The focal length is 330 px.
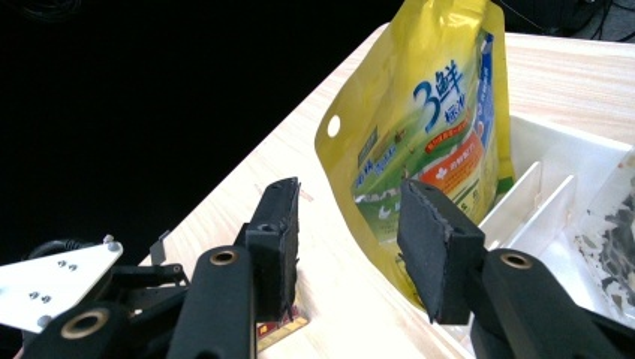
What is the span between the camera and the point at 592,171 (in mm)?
193

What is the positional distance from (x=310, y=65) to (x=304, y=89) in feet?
0.27

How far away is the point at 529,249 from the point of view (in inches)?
8.72

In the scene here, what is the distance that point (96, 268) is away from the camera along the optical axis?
212 mm

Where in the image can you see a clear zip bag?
[614, 231]

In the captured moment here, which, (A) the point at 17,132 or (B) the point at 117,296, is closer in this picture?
(B) the point at 117,296

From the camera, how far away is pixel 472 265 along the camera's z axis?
0.07 metres

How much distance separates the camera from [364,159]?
13.5 centimetres

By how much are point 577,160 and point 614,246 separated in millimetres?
53

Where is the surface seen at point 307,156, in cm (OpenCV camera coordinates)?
(-1.3, -3.1, 43.8)

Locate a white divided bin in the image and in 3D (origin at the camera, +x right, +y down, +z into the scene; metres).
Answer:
(559, 153), at (0.155, -0.017, 0.206)

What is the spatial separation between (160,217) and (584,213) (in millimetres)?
1057

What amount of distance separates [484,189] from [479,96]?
0.07m

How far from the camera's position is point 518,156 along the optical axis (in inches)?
9.28

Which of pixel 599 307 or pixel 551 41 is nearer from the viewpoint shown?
pixel 599 307

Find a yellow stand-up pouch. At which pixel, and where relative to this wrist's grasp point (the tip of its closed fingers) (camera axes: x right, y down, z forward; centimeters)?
[418, 127], offset (3.9, -3.1, 4.2)

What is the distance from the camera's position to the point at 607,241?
19.0 cm

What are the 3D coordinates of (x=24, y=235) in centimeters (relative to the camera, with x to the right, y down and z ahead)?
(-76.0, 14.6, 83.9)

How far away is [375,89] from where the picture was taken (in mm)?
127

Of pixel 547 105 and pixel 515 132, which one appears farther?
pixel 547 105
